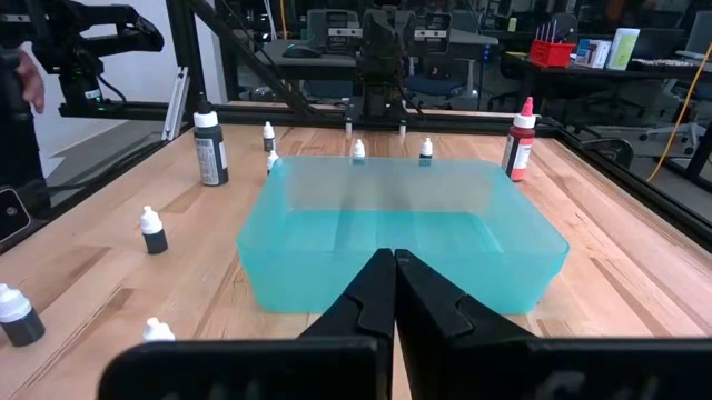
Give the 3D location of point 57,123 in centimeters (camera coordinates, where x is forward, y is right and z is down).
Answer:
(256.8, -218.2, -55.6)

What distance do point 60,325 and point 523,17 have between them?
3884 millimetres

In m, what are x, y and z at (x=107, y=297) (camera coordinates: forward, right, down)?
(0.303, -0.215, 0.082)

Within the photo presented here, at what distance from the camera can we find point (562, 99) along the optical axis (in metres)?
2.960

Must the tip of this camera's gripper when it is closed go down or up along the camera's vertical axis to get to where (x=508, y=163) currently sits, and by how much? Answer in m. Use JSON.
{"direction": "up", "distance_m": 0.072}

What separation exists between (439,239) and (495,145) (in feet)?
1.169

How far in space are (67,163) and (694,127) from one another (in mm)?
4746

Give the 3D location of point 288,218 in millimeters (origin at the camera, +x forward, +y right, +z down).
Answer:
(422, -84, 20)

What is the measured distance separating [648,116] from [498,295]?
415.9 centimetres

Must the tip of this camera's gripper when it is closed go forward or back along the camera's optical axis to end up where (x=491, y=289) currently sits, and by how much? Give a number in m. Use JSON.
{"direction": "forward", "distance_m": 0.174}

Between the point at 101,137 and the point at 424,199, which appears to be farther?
the point at 101,137

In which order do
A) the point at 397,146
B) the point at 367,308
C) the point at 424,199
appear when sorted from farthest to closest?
the point at 397,146, the point at 424,199, the point at 367,308

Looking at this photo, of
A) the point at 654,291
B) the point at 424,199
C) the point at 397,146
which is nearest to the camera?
the point at 654,291

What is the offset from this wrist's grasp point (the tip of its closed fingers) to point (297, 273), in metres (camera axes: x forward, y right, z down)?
(0.165, -0.058, 0.037)

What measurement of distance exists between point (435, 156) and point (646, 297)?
361mm

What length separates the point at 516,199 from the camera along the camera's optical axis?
348 millimetres

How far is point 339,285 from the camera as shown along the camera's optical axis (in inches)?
11.09

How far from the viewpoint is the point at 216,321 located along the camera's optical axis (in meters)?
0.284

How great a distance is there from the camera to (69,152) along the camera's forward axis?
2639 mm

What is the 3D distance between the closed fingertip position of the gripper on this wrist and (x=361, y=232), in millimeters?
292

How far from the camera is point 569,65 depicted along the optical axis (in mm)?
2236

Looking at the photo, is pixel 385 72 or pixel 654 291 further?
pixel 385 72

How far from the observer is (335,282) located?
280mm

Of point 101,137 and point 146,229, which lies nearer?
point 146,229

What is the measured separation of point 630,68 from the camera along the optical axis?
87.55 inches

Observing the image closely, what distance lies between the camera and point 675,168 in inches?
108.02

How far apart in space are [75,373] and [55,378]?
0.011m
